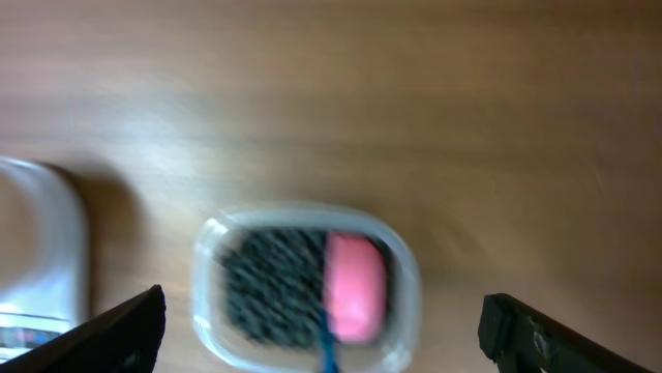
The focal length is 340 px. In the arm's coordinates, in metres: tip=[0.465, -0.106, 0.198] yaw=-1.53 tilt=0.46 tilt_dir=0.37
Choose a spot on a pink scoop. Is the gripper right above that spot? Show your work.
Pink scoop: at (355, 274)
Going straight down, the gripper lands at: (360, 237)
Offset right in the image ≈ -0.002 m
Offset up in the image ≈ -0.021 m
Image right, in the arm's axes = (cos(yaw), sin(yaw)) = (cos(-1.53), sin(-1.53)) = (0.041, -0.999)
Image up, in the arm's axes = (-sin(yaw), cos(yaw)) = (0.999, 0.041)
Move = offset right * image right + offset up * image up = -0.002 * (0.041, -0.999) + (-0.021) * (0.999, 0.041) = (-0.021, 0.001) m
Goal = tip + move = (0.465, -0.106) + (-0.021, 0.001) = (0.444, -0.105) m
Distance to move = sqrt((-0.021)^2 + 0.001^2) = 0.021 m
Lined up (within 0.02 m)? 0.021 >= 0.02, so no
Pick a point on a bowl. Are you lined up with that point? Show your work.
Bowl: at (385, 357)
Going straight down, the gripper lands at: (360, 237)
Offset right in the image ≈ 0.018 m
Offset up in the image ≈ -0.083 m
Image right, in the arm's axes = (cos(yaw), sin(yaw)) = (cos(-1.53), sin(-1.53)) = (0.041, -0.999)
Image up, in the arm's axes = (-sin(yaw), cos(yaw)) = (0.999, 0.041)
Move = offset right * image right + offset up * image up = 0.018 * (0.041, -0.999) + (-0.083) * (0.999, 0.041) = (-0.082, -0.021) m
Goal = tip + move = (0.465, -0.106) + (-0.082, -0.021) = (0.383, -0.127) m
Distance to move = sqrt((-0.082)^2 + (-0.021)^2) = 0.085 m
Lined up (within 0.02 m)? 0.085 >= 0.02, so no
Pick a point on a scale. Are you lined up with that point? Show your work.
Scale: at (44, 260)
Going straight down, the gripper lands at: (360, 237)
Offset right in the image ≈ -0.305 m
Offset up in the image ≈ -0.037 m
Image right, in the arm's axes = (cos(yaw), sin(yaw)) = (cos(-1.53), sin(-1.53)) = (0.041, -0.999)
Image up, in the arm's axes = (-sin(yaw), cos(yaw)) = (0.999, 0.041)
Move = offset right * image right + offset up * image up = -0.305 * (0.041, -0.999) + (-0.037) * (0.999, 0.041) = (-0.049, 0.303) m
Goal = tip + move = (0.465, -0.106) + (-0.049, 0.303) = (0.416, 0.197) m
Distance to move = sqrt((-0.049)^2 + 0.303^2) = 0.307 m
Lined up (within 0.02 m)? 0.307 >= 0.02, so no
